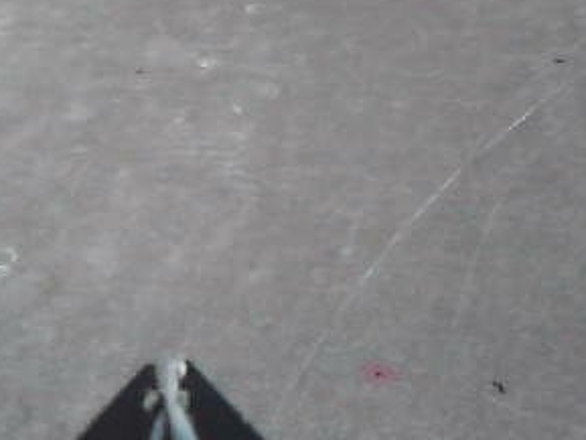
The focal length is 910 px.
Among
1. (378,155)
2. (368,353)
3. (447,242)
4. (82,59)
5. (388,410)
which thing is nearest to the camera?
(388,410)

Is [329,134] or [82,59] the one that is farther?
[82,59]

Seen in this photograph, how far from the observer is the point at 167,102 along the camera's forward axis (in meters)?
0.479

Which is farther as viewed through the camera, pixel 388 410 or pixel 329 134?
pixel 329 134

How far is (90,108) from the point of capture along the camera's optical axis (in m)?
0.478

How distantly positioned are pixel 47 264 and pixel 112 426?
0.268 metres

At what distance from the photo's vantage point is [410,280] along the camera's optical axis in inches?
13.70

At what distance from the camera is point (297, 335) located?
1.061ft

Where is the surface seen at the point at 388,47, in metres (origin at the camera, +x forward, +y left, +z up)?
(0.523, -0.053, 0.097)

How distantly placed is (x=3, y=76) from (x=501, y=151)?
0.281 meters

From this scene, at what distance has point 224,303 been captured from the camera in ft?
1.113

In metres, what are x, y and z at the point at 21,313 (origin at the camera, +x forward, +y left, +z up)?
(0.337, 0.103, -0.036)

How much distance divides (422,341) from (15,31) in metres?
0.374

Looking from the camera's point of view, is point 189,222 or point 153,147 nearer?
point 189,222

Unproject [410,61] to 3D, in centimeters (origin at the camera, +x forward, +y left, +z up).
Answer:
(50.6, -6.3, 8.6)

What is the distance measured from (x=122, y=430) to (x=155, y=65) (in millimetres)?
436

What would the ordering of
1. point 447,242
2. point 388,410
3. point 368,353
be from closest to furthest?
point 388,410, point 368,353, point 447,242

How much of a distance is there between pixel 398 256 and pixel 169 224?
9.6 centimetres

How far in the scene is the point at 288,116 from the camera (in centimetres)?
46.0

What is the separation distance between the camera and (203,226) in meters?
0.382

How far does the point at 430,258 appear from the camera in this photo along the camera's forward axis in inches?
14.12

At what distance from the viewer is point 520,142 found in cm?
42.9

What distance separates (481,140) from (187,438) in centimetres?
34.8
